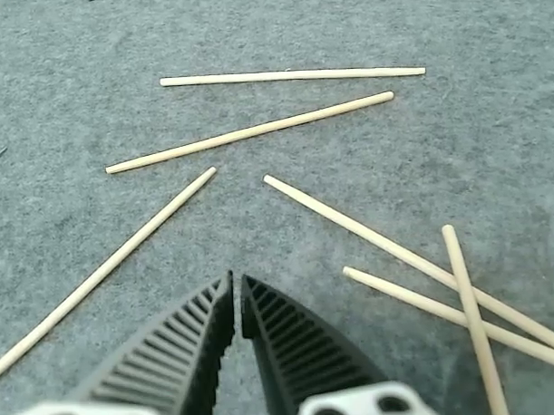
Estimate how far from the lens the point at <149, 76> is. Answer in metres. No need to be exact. 0.23m
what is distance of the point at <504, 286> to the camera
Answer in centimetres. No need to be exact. 17cm
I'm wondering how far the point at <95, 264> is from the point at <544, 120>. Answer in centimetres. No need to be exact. 22cm
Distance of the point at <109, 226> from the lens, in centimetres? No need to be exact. 18cm
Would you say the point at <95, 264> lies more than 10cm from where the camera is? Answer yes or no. yes
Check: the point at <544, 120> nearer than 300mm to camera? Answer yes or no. yes
